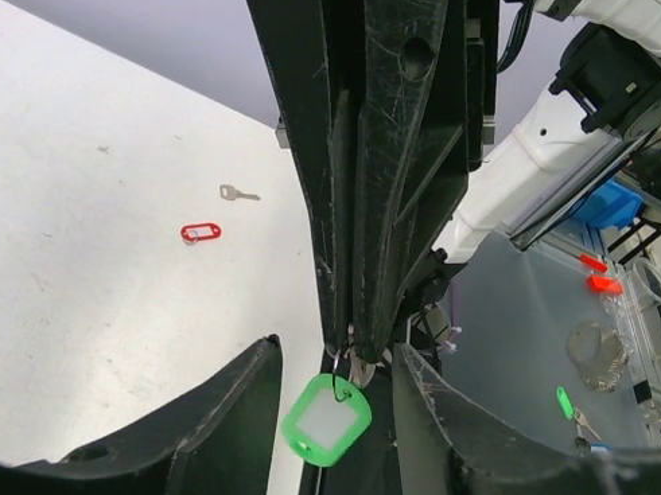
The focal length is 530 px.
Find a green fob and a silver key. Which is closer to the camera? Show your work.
Green fob: pixel (331, 413), depth ≈ 15.8 cm
Silver key: pixel (229, 191), depth ≈ 67.8 cm
Depths: 15.8 < 67.8
Closer to the camera: green fob
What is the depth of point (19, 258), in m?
0.504
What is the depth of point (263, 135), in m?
0.770
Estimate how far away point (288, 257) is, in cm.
66.6
